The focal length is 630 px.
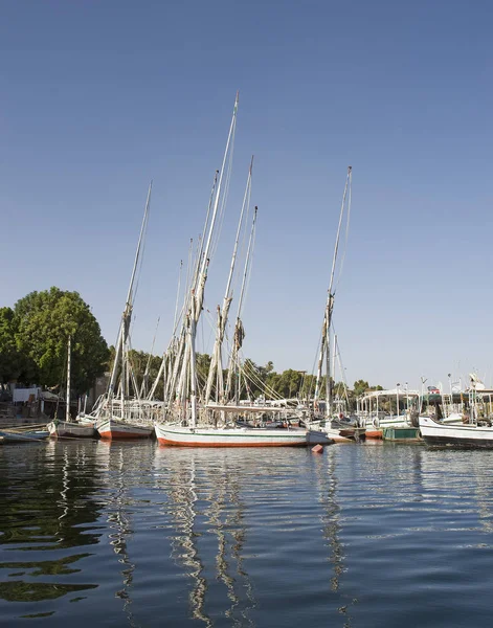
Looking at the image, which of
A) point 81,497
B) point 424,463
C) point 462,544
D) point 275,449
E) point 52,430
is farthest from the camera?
point 52,430

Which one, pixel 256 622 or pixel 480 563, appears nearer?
pixel 256 622

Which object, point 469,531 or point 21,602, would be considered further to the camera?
point 469,531

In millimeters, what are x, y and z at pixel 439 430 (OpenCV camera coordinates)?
(16553, 10031, 53750)

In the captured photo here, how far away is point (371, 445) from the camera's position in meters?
57.2

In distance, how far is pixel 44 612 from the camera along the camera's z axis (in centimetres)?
778

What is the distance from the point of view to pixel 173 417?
198 feet

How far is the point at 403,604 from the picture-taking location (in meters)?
8.26

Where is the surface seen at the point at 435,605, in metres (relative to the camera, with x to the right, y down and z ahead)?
(2.50, 3.84, 8.24)

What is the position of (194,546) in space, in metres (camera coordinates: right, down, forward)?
(-0.98, 4.34, 11.66)

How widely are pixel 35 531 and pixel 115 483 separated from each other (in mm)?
10265

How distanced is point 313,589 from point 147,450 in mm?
37476

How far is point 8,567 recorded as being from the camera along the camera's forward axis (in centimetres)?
997

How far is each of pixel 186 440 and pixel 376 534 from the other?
3689 cm

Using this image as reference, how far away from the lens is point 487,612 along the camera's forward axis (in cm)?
793

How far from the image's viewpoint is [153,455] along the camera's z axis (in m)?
39.1

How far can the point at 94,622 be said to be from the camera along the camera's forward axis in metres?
7.44

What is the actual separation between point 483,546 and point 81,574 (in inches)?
298

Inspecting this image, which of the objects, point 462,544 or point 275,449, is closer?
point 462,544

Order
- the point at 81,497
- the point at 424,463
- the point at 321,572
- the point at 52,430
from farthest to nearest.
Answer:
the point at 52,430, the point at 424,463, the point at 81,497, the point at 321,572

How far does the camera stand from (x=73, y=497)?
18.7 metres

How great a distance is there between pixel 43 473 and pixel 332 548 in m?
18.3

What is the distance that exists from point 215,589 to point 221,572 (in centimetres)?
105
